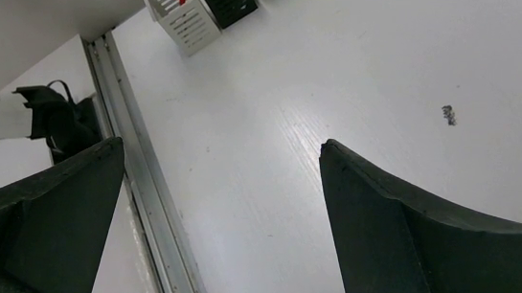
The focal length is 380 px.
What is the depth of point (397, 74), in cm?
52.3
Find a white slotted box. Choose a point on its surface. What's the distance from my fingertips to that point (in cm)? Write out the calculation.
Where the fingertips would meet: at (220, 146), depth ≈ 14.9 cm
White slotted box: at (187, 23), depth ≈ 63.5 cm
Ahead = object depth - fingertip depth = 63.5 - 14.9 = 48.6 cm
Right of the fingertips ≈ -7.5 cm
Down from the fingertips ≈ -14.5 cm
Total distance = √(ahead² + right² + down²) = √(48.6² + (-7.5)² + (-14.5)²) = 51.3 cm
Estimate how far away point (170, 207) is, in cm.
56.2
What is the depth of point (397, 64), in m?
0.530
